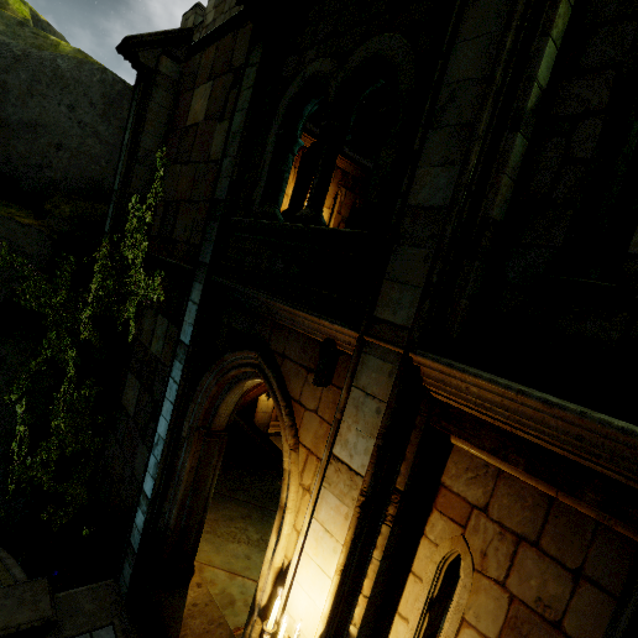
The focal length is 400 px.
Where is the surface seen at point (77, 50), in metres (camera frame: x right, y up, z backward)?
(-6.04, 6.69, -10.33)

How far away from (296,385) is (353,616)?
2170mm

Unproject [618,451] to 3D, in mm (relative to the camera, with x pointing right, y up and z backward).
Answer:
(1645, -733, -2104)

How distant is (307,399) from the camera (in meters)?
4.17

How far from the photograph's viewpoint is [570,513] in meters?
2.48

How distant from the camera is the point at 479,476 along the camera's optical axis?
2.95m

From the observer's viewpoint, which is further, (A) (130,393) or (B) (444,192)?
(A) (130,393)

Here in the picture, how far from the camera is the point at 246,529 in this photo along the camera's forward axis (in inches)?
344

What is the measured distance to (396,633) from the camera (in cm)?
323

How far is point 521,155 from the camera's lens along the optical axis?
3.04 m

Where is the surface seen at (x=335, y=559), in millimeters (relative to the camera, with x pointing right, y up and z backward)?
(144, -2069, -3304)

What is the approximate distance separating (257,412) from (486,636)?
11310mm

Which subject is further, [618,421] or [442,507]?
[442,507]

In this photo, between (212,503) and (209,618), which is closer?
(209,618)

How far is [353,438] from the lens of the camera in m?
3.39

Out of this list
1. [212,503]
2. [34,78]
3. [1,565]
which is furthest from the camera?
[34,78]

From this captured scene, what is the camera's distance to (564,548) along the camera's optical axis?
2.47 meters

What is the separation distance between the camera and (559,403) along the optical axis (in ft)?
7.39

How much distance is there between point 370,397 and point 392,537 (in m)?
1.18

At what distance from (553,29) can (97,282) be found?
8.95 metres

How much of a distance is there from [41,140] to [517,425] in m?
12.5

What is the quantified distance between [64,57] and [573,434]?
1311 cm

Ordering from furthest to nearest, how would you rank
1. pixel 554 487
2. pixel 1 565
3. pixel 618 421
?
pixel 1 565 > pixel 554 487 > pixel 618 421
